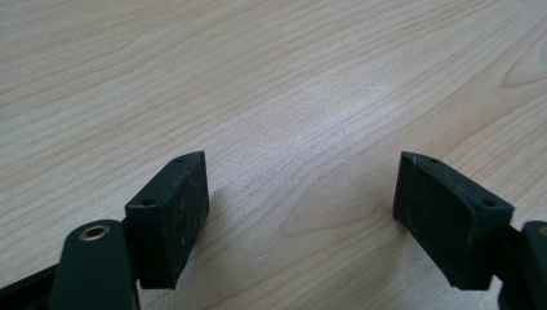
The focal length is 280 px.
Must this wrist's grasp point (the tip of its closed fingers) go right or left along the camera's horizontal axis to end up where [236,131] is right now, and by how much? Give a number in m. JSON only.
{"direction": "left", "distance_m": 0.026}

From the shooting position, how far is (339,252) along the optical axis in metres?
0.098

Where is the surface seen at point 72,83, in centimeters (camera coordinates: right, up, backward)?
(-9.9, 3.6, -13.7)

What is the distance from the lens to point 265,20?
160 millimetres

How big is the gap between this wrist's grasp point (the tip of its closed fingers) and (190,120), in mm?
54

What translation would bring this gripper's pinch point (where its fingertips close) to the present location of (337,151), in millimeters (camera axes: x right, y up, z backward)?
(17, 9, -5)

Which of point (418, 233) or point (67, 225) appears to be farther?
point (67, 225)

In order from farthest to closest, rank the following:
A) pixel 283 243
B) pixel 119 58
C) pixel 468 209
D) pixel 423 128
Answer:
1. pixel 119 58
2. pixel 423 128
3. pixel 283 243
4. pixel 468 209

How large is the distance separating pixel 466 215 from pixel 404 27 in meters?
0.131

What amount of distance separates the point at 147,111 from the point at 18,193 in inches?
2.29

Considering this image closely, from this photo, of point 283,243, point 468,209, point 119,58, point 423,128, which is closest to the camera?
point 468,209

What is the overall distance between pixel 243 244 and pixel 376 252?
47mm

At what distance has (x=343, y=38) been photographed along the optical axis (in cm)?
15.2

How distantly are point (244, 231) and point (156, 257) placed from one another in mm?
39

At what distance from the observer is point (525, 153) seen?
11.7cm

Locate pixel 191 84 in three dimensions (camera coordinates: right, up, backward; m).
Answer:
(-0.040, 0.035, -0.137)

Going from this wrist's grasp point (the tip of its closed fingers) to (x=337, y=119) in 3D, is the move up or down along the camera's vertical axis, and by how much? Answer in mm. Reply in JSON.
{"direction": "up", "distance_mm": 24}

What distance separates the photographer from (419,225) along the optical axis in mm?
79

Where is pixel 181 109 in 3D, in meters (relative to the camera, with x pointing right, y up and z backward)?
(-0.043, 0.021, -0.130)

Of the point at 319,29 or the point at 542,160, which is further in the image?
the point at 319,29

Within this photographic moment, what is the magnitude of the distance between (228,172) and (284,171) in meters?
0.022

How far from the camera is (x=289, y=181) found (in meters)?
0.112

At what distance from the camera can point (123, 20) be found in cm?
16.1

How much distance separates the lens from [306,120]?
0.126 meters

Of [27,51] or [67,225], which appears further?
[27,51]

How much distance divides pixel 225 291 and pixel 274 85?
0.091m

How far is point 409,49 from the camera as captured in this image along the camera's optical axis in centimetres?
14.8
